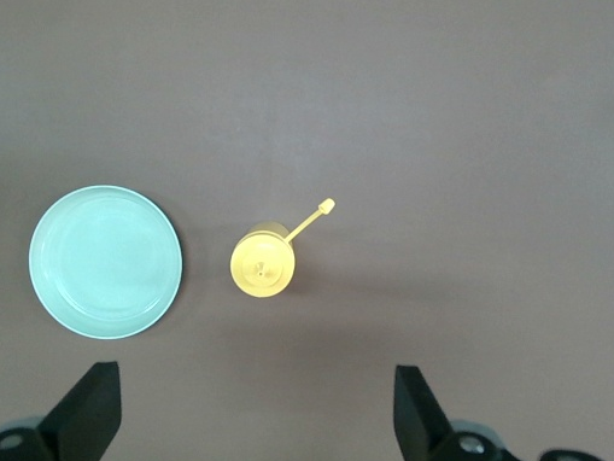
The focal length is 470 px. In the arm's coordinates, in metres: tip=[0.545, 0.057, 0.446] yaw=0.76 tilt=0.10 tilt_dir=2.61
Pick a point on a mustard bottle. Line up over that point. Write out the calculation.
Mustard bottle: at (262, 262)
Spot straight below the gripper: (287, 264)
Error right in the picture ≈ -0.023 m
Error up in the picture ≈ 0.003 m
Picture right, in the arm's axes = (cos(yaw), sin(yaw)) = (cos(0.76), sin(0.76)) = (0.725, 0.689)
Picture up, in the arm's axes = (-sin(yaw), cos(yaw)) = (-0.689, 0.725)
Move = error right * picture right + error up * picture up = -0.023 * (0.725, 0.689) + 0.003 * (-0.689, 0.725) = (-0.019, -0.014) m
Target = tip + move = (0.545, 0.057) + (-0.019, -0.014) = (0.526, 0.043) m
Distance to move = sqrt((-0.019)^2 + (-0.014)^2) = 0.024 m
Lined up to begin with (within 0.02 m)? 0.024 >= 0.02, so no
